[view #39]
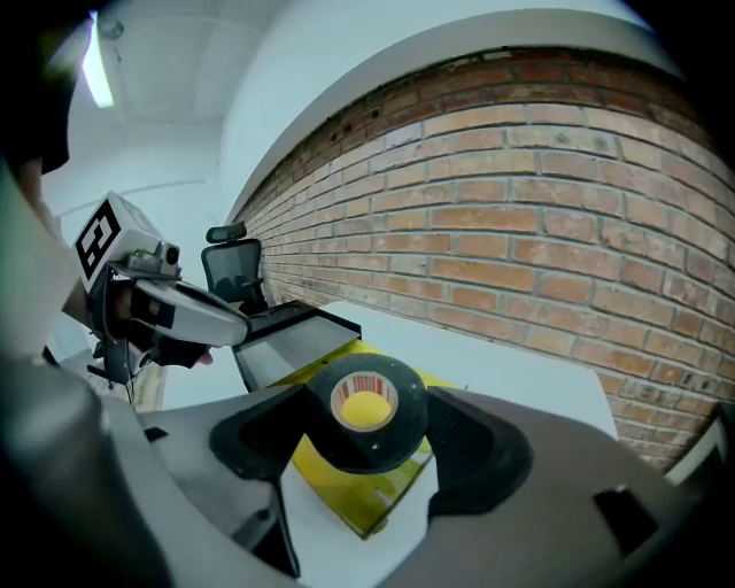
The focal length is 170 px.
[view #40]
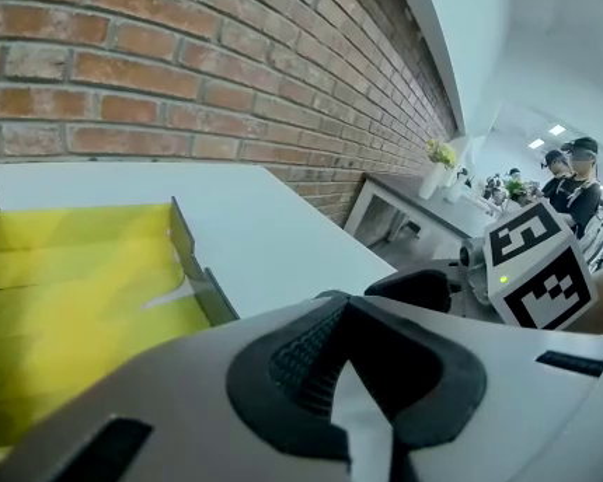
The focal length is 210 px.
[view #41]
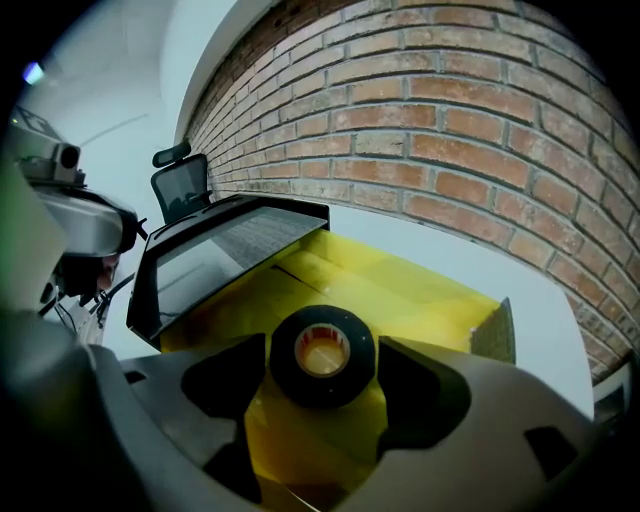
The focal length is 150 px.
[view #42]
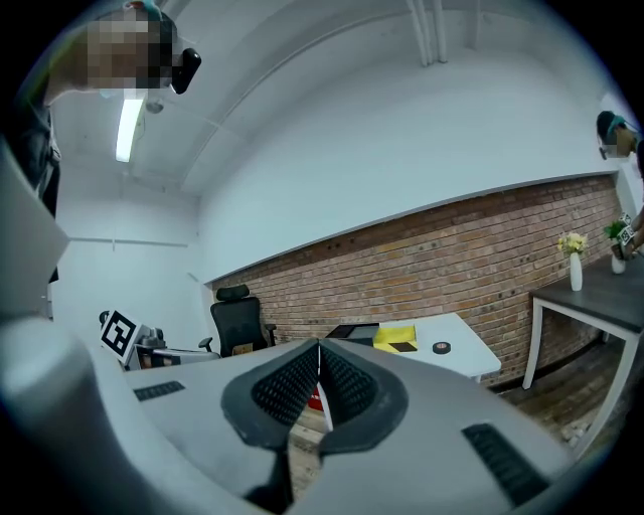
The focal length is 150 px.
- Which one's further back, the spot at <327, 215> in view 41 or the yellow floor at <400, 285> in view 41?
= spot at <327, 215> in view 41
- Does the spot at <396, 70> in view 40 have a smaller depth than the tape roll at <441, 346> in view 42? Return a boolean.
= False
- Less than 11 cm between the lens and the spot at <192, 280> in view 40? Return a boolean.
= False
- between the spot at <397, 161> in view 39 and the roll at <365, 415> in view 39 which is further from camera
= spot at <397, 161> in view 39
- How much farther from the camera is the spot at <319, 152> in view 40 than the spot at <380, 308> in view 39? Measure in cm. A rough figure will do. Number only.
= 10
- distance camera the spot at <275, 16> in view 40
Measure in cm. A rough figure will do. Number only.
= 29
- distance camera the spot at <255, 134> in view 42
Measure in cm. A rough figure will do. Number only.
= 147
